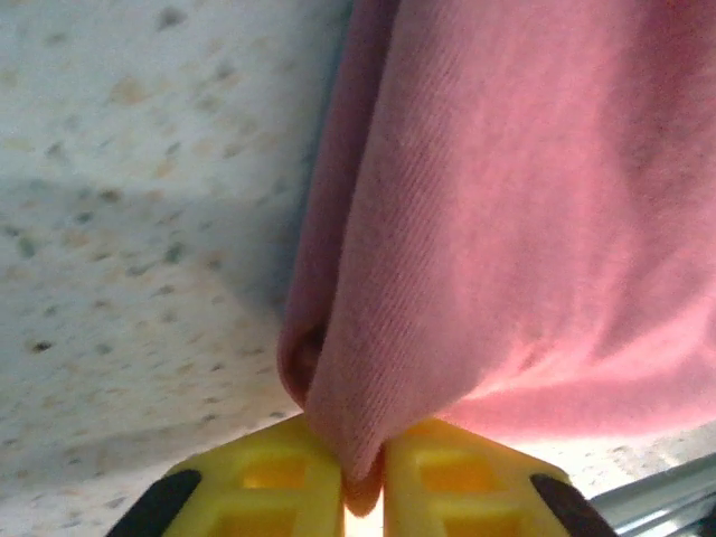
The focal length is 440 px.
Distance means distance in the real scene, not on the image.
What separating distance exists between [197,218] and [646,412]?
15.3 cm

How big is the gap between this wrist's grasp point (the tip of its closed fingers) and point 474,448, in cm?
2.9

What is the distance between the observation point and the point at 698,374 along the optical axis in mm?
148

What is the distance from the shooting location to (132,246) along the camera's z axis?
7.0 centimetres

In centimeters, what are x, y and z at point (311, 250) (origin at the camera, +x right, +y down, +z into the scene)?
(-0.8, -0.3, 7.6)

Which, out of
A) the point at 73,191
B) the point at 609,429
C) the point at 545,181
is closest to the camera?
the point at 73,191

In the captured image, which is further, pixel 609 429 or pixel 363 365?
pixel 609 429

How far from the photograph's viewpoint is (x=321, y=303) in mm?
77

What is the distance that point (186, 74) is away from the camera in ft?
0.206

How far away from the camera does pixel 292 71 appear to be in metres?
0.069

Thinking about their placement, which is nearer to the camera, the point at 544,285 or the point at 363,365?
the point at 363,365

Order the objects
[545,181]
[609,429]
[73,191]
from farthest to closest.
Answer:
[609,429] → [545,181] → [73,191]

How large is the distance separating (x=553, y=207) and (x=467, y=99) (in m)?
0.038

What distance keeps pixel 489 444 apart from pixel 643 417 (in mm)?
107

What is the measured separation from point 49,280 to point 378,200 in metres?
0.052

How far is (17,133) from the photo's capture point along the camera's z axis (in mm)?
57

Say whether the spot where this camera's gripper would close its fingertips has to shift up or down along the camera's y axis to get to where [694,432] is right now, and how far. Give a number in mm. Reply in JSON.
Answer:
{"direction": "down", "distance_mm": 52}

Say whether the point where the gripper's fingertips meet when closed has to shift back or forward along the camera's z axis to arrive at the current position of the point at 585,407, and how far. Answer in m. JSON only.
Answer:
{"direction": "forward", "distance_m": 0.039}

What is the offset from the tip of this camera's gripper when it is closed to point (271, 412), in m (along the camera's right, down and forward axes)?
(-0.021, -0.002, 0.004)

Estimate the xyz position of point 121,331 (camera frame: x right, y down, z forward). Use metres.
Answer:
(-0.041, 0.011, 0.075)

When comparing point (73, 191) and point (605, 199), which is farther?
point (605, 199)

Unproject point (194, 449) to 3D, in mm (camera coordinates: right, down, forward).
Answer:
(-35, 39, 92)

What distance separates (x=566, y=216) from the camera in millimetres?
97

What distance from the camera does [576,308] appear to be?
0.355 feet

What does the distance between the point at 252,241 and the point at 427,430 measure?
0.046m

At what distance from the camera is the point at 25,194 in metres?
0.061

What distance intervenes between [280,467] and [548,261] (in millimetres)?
71
